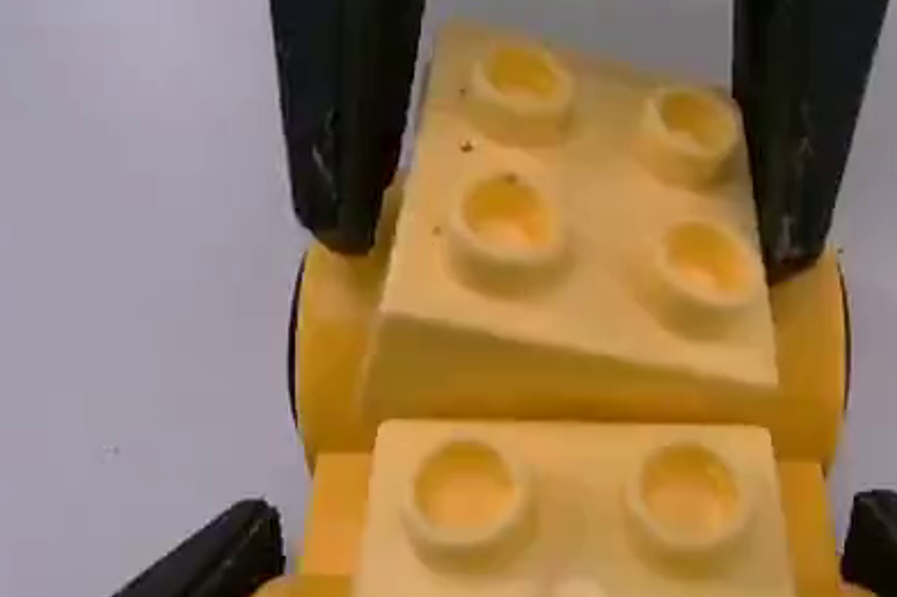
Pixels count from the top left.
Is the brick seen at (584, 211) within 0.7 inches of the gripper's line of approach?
No
